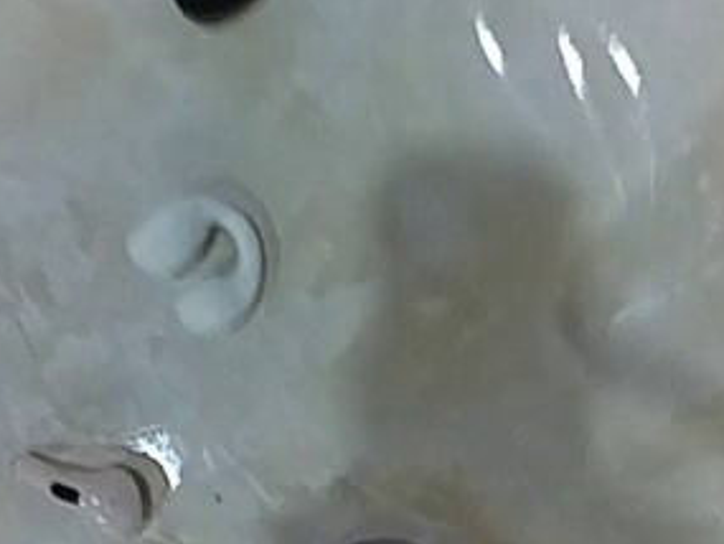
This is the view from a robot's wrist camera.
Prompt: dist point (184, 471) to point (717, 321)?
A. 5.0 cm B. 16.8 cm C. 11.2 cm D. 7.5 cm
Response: C

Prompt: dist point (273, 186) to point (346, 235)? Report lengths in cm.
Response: 1.7 cm.

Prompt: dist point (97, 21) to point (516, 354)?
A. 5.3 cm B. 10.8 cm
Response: B

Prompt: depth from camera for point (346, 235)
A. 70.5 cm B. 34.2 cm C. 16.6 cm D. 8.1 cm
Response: C

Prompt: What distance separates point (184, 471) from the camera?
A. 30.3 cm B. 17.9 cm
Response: B

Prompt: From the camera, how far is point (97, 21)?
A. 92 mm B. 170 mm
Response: B

